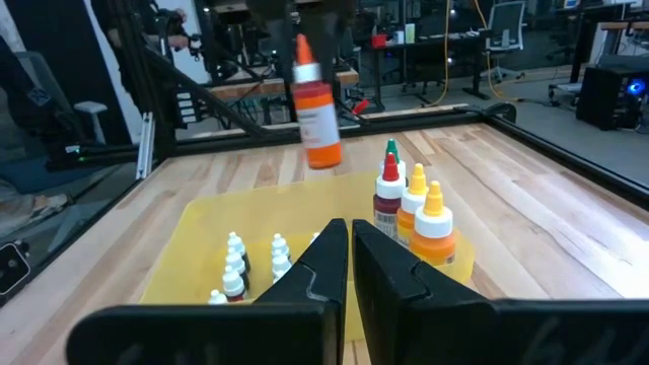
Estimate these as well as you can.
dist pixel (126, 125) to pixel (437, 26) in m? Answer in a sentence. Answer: They're about 3.65 m apart.
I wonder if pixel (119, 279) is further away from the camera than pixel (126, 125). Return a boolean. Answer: false
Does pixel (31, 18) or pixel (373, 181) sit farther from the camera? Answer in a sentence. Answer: It's pixel (31, 18).
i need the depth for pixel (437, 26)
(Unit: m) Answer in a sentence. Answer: Its depth is about 4.03 m.
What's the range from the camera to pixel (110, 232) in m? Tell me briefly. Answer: About 0.47 m from the camera.
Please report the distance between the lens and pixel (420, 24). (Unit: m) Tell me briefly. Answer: About 4.01 m.
